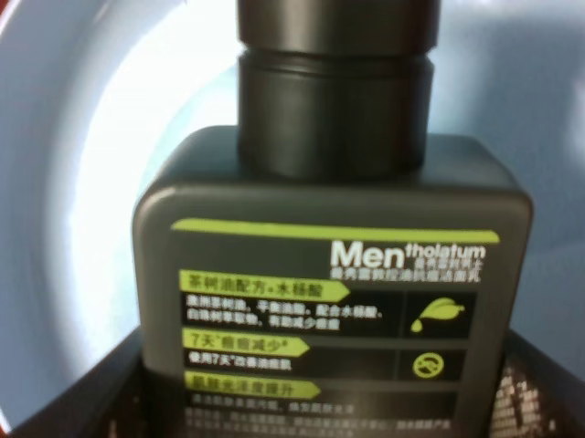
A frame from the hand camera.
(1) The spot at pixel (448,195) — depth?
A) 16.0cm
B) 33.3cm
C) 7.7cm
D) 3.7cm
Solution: C) 7.7cm
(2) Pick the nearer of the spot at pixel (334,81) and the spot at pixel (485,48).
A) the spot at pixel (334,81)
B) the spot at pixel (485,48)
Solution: A) the spot at pixel (334,81)
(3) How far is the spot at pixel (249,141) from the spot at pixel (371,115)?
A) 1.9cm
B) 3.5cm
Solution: A) 1.9cm
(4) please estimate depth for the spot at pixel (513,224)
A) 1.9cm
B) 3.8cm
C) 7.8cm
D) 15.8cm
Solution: C) 7.8cm
